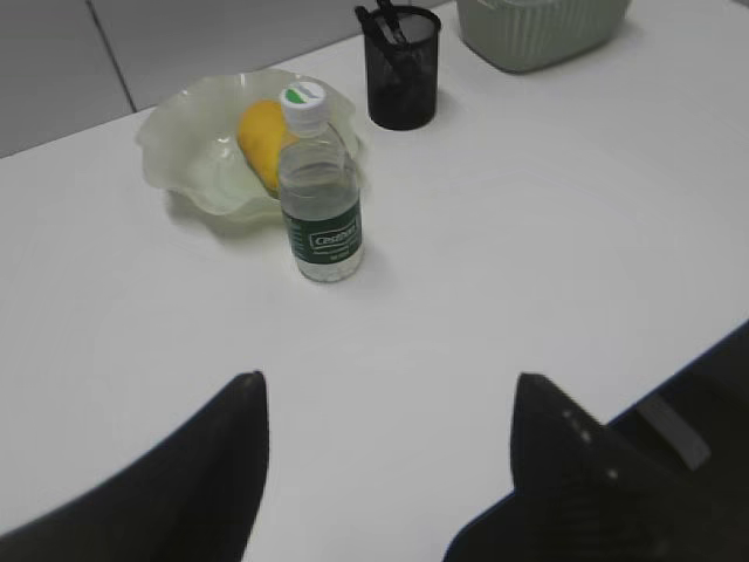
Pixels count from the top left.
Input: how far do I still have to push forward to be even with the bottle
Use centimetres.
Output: 31.4 centimeters
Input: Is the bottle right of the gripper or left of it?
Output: left
